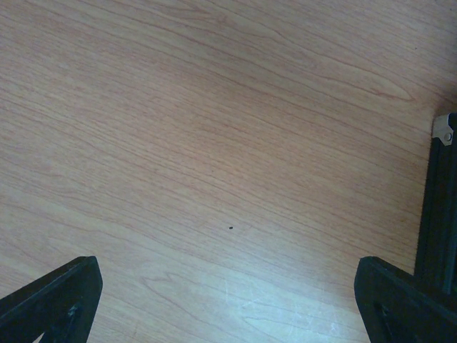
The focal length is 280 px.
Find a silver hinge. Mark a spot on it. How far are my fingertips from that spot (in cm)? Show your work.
Where the fingertips would meet: at (227, 273), depth ~ 9.5 cm
Silver hinge: at (443, 131), depth ~ 18.9 cm
Ahead = object depth - fingertip depth = 18.9 - 9.5 = 9.4 cm
Right of the fingertips ~ 14.9 cm
Down from the fingertips ~ -6.3 cm
Distance = sqrt(ahead**2 + right**2 + down**2) = sqrt(9.4**2 + 14.9**2 + (-6.3)**2) = 18.7 cm
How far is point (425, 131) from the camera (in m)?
0.202
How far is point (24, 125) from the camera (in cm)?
20.9
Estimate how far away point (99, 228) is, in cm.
21.4
